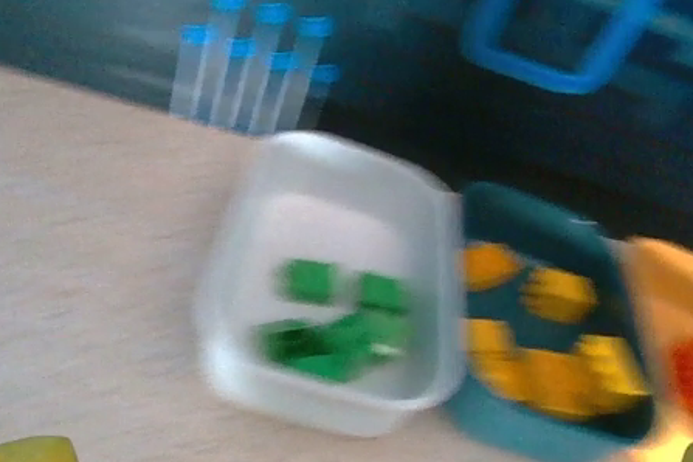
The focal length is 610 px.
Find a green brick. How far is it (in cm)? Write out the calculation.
Position in the image: (307, 281)
Opposite edges: (279, 281), (337, 281)
Size in pixels = 337 - 279 = 58 px
Actual size ≈ 4.4 cm
Depth = focal length · actual size / size in pixels = 610 · 4.4 / 58 = 46.3 cm
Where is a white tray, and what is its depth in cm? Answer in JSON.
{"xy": [324, 197], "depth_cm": 53.8}
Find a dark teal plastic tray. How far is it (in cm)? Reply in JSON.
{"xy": [541, 231], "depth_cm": 57.5}
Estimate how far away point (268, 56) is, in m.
0.535
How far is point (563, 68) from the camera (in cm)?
55.1
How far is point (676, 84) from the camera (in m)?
0.564
